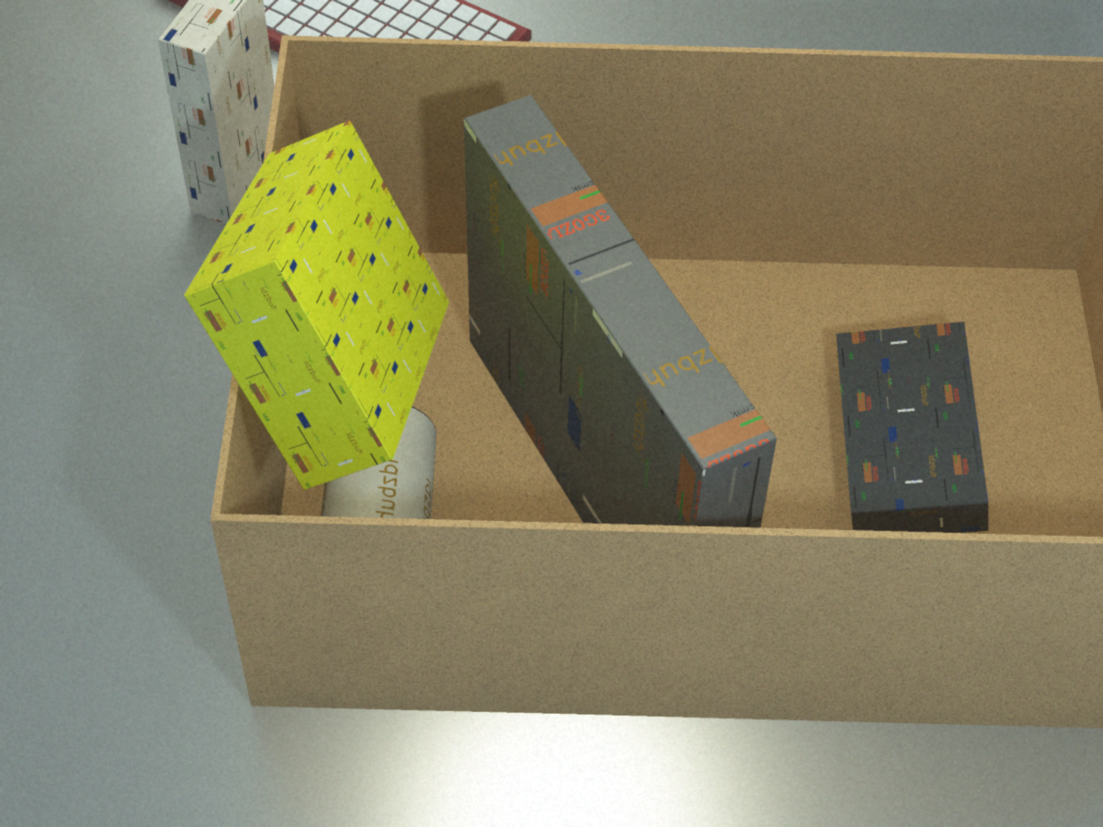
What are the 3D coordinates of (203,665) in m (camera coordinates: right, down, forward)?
(-0.231, 0.168, 1.322)

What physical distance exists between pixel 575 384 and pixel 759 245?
295mm

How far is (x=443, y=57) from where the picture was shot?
1.37 meters

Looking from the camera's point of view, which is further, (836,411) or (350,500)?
(836,411)

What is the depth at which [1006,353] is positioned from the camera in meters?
1.49

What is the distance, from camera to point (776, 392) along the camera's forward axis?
146.2cm

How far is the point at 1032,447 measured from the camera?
4.712 feet

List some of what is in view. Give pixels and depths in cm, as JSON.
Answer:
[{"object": "box", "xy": [912, 430], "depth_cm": 138.8}]

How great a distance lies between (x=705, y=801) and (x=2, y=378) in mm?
604

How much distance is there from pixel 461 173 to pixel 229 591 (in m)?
0.42

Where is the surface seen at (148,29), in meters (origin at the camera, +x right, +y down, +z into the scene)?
(-0.342, -0.325, 1.686)

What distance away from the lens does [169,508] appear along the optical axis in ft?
4.58

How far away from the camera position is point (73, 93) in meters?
1.64

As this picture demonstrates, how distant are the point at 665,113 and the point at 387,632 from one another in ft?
1.43

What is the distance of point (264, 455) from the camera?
130.1 cm

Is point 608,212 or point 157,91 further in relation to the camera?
point 157,91

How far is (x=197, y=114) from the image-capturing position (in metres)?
1.46

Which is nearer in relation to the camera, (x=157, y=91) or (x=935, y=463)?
(x=935, y=463)
